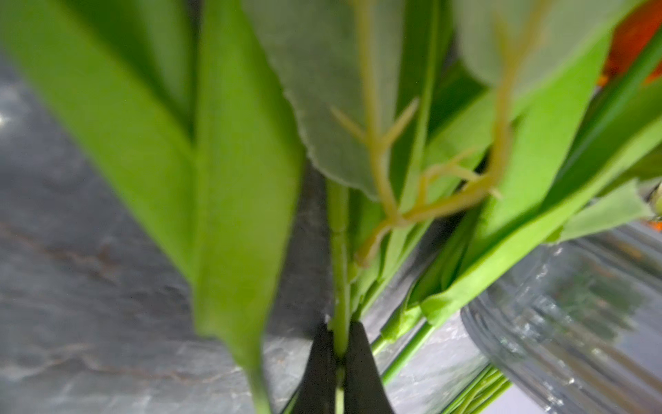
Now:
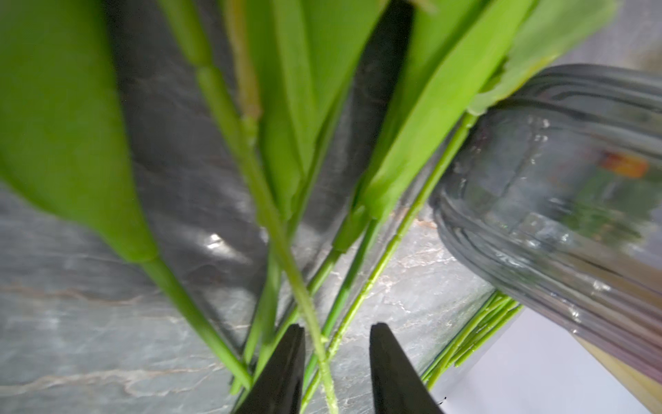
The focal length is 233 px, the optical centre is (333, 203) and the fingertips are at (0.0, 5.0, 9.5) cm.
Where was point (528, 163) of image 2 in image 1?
[533, 278]
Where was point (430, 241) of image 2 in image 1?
[450, 322]
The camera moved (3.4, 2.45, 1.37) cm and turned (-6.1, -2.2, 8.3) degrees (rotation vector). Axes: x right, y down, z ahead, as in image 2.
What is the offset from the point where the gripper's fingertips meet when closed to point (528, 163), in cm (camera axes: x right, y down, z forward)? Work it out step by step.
In image 1: (533, 278)
Lens distortion: small, but non-square pixels can throw off triangulation
Estimated depth: about 9.0 cm
Right of the camera = (x - centre x) * depth / focal length = (528 - 333) * 9.0 / 233 = 7.5 cm
Down from the camera = (y - centre y) * depth / focal length = (163 - 203) * 9.0 / 233 = -1.5 cm
From the fingertips = (right, down, depth) - fingertips = (7.5, -1.5, 9.0) - (0.0, 5.0, 9.5) = (7.5, -6.5, -0.5) cm
Would closing now pinch that exact spot? no
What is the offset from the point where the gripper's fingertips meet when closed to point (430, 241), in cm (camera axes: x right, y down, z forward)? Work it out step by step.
In image 1: (450, 322)
Lens distortion: small
Corrected for the turn = (450, 322) rotated by (6.1, 2.2, -8.3) degrees = (470, 276)
Parallax in x = 470 - 430 = 40 px
Pixels from centre = 470 - 333 = 137 px
Depth = (focal length * move right - pixels from centre * move ahead) / parallax = (233 * 3.4 - 137 * 1.37) / 40 = (792.2 - 187.69) / 40 = 604.51 / 40 = 15.1 cm
Right of the camera: about 6.3 cm
Down from the camera: about 2.3 cm
From the fingertips = (right, down, depth) - fingertips = (6.3, 2.3, 15.1) - (0.0, 5.0, 9.5) = (6.3, -2.7, 5.6) cm
Would closing now pinch that exact spot? no
